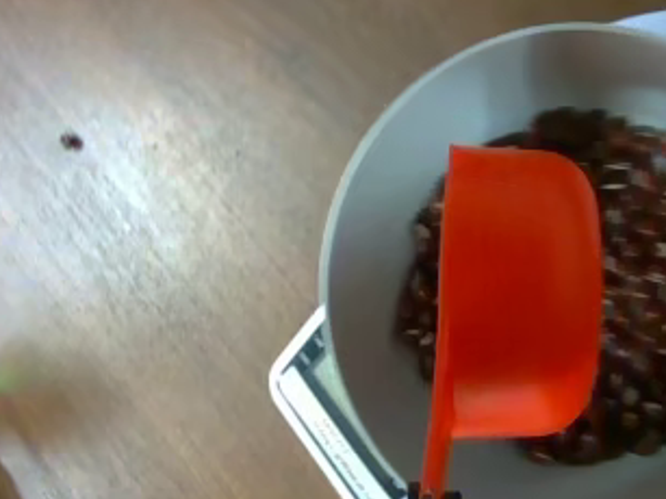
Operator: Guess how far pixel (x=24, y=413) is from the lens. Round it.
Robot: about 0.40 metres
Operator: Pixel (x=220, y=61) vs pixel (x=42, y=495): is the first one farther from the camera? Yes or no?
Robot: no
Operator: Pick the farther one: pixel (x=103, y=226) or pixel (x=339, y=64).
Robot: pixel (x=103, y=226)
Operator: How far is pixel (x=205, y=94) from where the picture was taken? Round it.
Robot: about 0.33 metres
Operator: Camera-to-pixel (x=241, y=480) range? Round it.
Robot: about 0.32 metres
